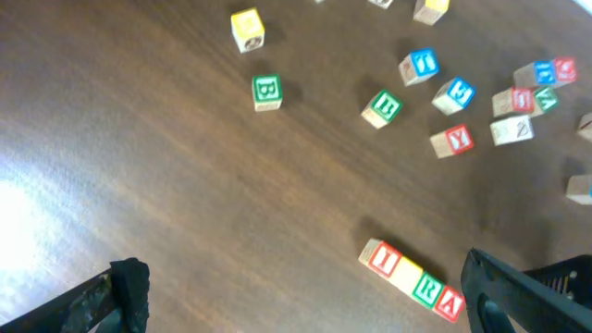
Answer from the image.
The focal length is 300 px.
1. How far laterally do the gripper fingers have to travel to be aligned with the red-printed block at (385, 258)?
Right by 3.9 inches.
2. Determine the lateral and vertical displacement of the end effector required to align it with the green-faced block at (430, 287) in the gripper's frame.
Right by 5.9 inches / down by 7.7 inches.
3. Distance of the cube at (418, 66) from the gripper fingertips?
13.6 inches.
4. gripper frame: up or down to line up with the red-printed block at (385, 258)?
Down.
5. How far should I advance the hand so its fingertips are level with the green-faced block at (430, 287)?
6.7 inches.
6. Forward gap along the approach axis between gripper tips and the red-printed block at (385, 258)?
7.2 inches.
